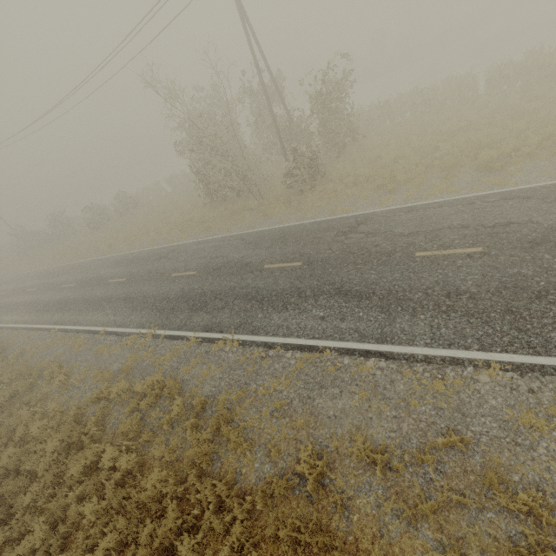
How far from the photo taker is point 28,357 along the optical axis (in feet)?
45.9

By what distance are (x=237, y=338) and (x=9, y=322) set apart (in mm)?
19773

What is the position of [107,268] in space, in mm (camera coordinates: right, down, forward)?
(-12233, -716, 19922)

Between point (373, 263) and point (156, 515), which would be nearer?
point (156, 515)

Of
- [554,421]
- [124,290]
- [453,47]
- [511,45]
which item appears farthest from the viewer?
[453,47]

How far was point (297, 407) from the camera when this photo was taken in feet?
22.5

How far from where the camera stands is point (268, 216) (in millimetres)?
16766

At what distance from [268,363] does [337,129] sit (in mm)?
16117

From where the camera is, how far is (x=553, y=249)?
7246 millimetres

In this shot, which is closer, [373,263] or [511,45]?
[373,263]

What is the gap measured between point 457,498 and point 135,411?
8.57m

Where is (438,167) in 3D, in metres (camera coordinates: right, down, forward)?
(8.00, -5.53, 13.88)

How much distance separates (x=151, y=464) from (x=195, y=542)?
265 cm

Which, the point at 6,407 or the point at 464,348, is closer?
the point at 464,348

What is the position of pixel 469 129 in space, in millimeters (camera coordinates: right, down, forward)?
(10831, -8424, 15719)

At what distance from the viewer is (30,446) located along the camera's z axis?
909 centimetres

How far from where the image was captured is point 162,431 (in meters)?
7.86

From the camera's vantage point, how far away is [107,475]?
7375 millimetres

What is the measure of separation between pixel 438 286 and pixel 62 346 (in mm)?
16624

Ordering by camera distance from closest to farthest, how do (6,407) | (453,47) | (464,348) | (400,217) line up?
(464,348) < (400,217) < (6,407) < (453,47)

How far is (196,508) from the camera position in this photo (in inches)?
231

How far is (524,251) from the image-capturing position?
7551 millimetres

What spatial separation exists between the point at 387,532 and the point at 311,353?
13.1ft
